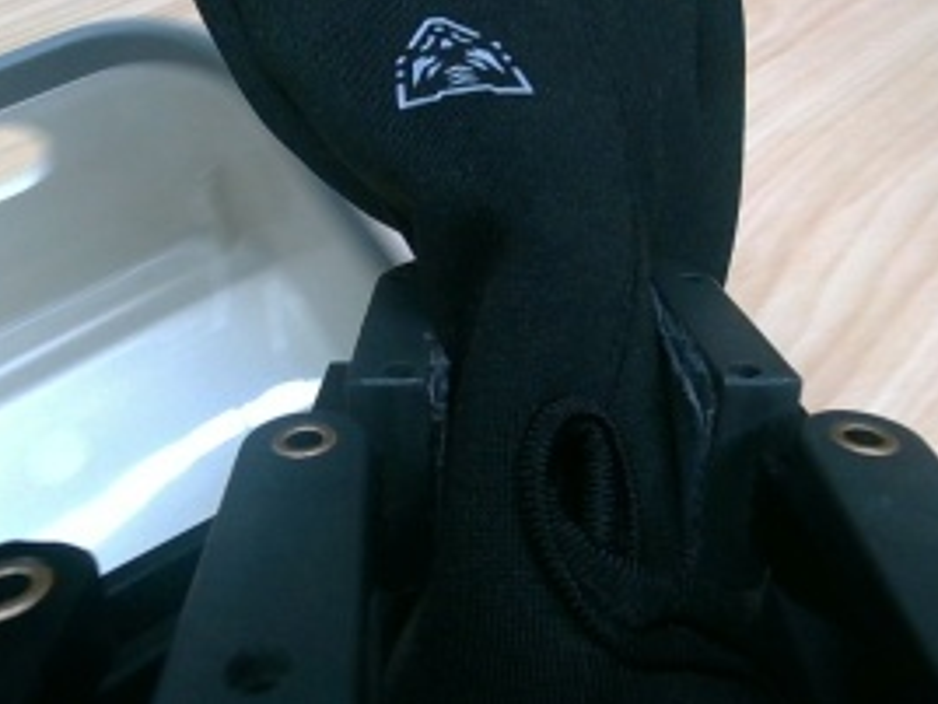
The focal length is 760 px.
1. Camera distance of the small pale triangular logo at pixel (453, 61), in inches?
4.1 inches
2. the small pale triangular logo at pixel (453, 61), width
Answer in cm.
1.5 centimeters
